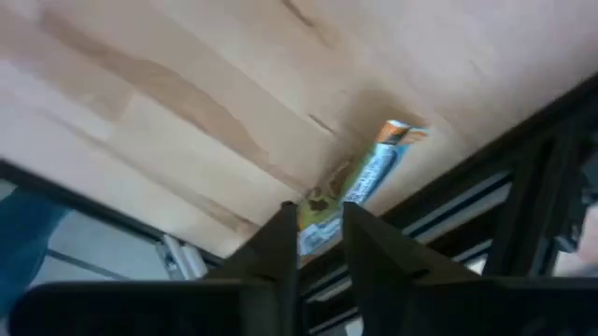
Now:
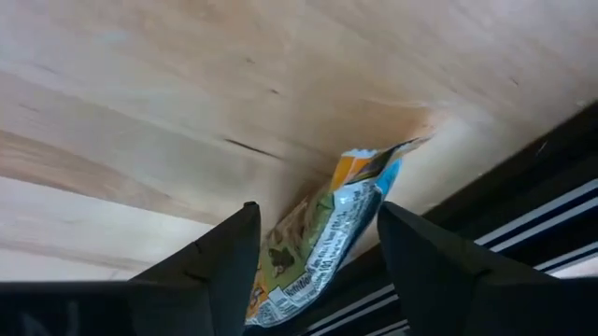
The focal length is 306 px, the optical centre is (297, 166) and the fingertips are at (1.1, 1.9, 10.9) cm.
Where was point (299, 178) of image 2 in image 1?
[341, 151]
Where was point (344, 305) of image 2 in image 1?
[345, 264]
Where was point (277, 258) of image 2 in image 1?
[314, 205]
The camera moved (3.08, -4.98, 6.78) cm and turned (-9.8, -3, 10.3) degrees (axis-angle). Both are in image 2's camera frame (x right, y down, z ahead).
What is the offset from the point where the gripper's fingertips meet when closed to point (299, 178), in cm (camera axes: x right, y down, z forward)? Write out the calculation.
Same point in image 1: (341, 151)
Lens distortion: small
Without the rotation = (341, 151) rotated by (9.8, 3, -10.3) degrees = (350, 88)
Parallax in y = 88 - 178 = -90 px
Pixels from centre = 88 - 166 = -78 px
Depth = (focal length * move down - pixels from centre * move ahead) / parallax = (306 * (-4.98) - (-78) * 6.78) / (-90) = (-1523.88 - (-528.84)) / (-90) = -995.04 / (-90) = 11.1 cm
Right of the camera = (x - centre x) * depth / focal length = (299 - 297) * 11.1 / 306 = 0.1 cm
Down from the camera = (y - centre y) * depth / focal length = (178 - 166) * 11.1 / 306 = 0.4 cm
From the fingertips = (right, down, depth) - fingertips = (0.1, 0.4, 11.1) - (1.1, 1.9, 10.9) = (-1.0, -1.5, 0.2) cm
Between the fingers? maybe
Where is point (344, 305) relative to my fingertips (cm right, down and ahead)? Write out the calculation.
Same point in image 1: (345, 264)
Lens distortion: small
Without the rotation = (345, 264) rotated by (9.8, 3, -10.3) degrees = (371, 199)
Parallax in y = 199 - 305 = -106 px
Pixels from centre = 199 - 166 = 33 px
Depth = (focal length * move down - pixels from centre * move ahead) / parallax = (306 * (-4.98) - 33 * 6.78) / (-106) = (-1523.88 - 223.74) / (-106) = -1747.62 / (-106) = 16.5 cm
Right of the camera ~ 2.6 cm
Down from the camera ~ 7.6 cm
From the fingertips = (right, down, depth) - fingertips = (2.6, 7.6, 16.5) - (1.1, 1.9, 10.9) = (1.5, 5.7, 5.6) cm
Between the fingers? no
